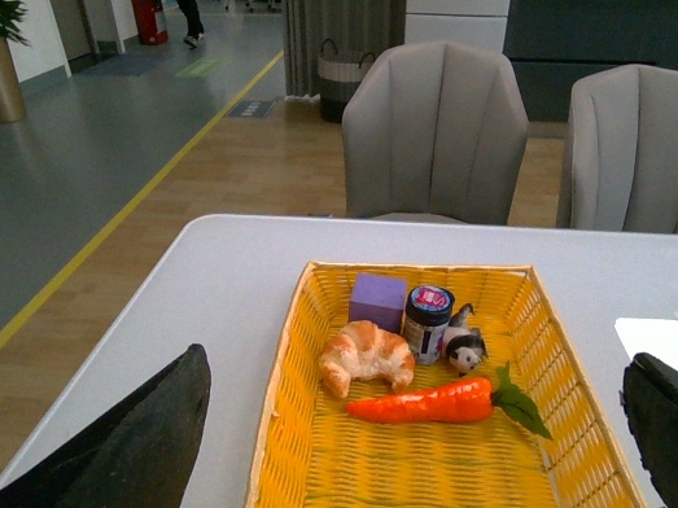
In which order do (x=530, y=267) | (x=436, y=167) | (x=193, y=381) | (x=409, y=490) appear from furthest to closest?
(x=436, y=167) > (x=530, y=267) > (x=409, y=490) > (x=193, y=381)

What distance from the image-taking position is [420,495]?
0.43 meters

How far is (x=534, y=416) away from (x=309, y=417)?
208 millimetres

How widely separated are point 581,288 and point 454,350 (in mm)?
279

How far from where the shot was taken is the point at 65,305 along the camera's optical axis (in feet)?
6.30

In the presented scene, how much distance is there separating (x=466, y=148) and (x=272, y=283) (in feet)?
2.55

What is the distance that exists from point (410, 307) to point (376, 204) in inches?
37.61

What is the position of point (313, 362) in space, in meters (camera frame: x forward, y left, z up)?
(0.543, 0.027, -0.113)

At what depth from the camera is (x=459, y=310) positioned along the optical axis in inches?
22.56

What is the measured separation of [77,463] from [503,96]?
4.128 ft

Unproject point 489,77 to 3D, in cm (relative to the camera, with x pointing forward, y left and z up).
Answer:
(121.1, -35.8, 42.0)

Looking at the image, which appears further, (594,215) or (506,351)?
(594,215)

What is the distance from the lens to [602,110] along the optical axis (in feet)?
3.59

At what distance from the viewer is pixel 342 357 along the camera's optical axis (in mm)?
510

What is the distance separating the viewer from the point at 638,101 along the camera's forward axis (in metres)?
1.12

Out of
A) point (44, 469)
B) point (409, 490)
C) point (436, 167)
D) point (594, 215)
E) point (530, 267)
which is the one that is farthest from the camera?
point (436, 167)

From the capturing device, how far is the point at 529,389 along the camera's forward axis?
521 millimetres

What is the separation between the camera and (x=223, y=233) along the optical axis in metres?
0.85

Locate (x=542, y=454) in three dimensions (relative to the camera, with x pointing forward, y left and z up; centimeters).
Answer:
(46.0, -18.6, -18.3)

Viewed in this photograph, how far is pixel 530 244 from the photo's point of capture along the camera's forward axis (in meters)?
0.81

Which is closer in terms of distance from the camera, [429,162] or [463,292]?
[463,292]

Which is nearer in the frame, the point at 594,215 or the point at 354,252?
the point at 354,252

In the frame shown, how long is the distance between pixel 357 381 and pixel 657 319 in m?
0.41
